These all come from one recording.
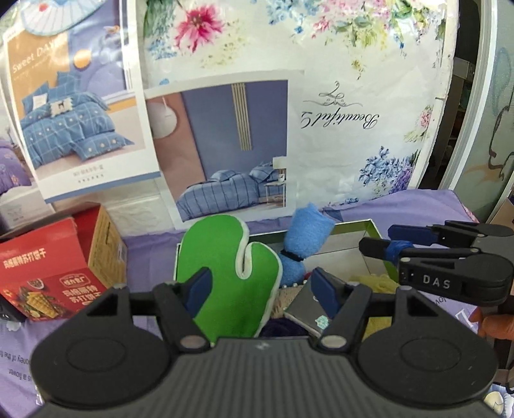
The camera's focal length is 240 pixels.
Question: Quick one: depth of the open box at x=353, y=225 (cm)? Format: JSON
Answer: {"answer_cm": 32.3}

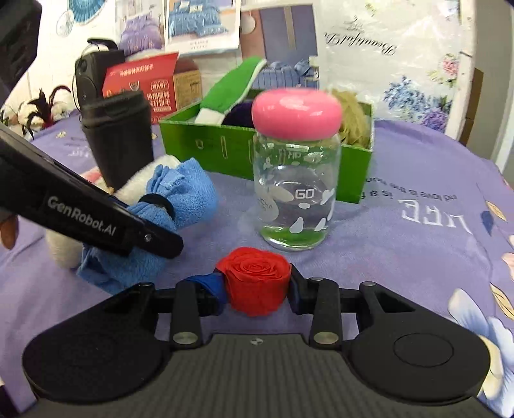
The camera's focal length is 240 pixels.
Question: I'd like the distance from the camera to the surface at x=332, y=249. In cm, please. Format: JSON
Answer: {"answer_cm": 19.8}

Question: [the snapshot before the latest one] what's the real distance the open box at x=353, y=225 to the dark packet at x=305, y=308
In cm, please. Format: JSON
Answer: {"answer_cm": 15.5}

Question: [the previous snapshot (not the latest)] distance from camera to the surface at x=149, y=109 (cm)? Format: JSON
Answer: {"answer_cm": 23.2}

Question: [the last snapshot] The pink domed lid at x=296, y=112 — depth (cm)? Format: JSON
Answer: {"answer_cm": 13.6}

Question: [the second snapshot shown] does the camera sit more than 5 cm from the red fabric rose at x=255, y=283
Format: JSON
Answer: {"answer": true}

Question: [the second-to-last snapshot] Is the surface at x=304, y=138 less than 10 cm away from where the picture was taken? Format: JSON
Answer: {"answer": false}

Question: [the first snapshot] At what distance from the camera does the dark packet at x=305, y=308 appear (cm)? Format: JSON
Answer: {"answer_cm": 21.9}

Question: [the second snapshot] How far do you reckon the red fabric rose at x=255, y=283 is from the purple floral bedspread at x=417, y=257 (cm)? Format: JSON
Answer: {"answer_cm": 16.5}

